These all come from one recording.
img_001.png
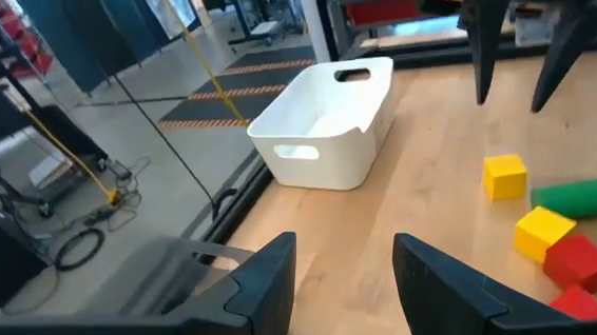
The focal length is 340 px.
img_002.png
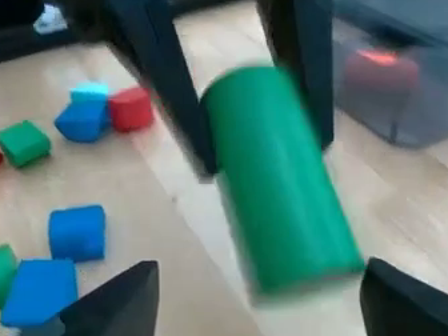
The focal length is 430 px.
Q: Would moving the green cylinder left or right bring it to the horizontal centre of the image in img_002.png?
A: left
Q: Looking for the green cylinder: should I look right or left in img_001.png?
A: right
